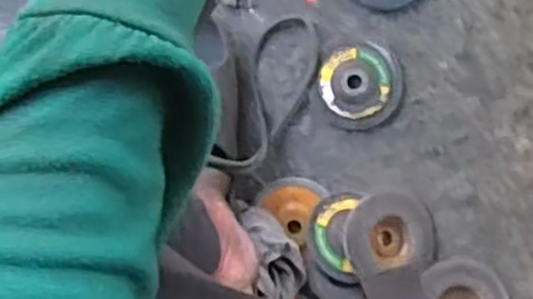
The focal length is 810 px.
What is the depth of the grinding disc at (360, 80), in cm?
85.8
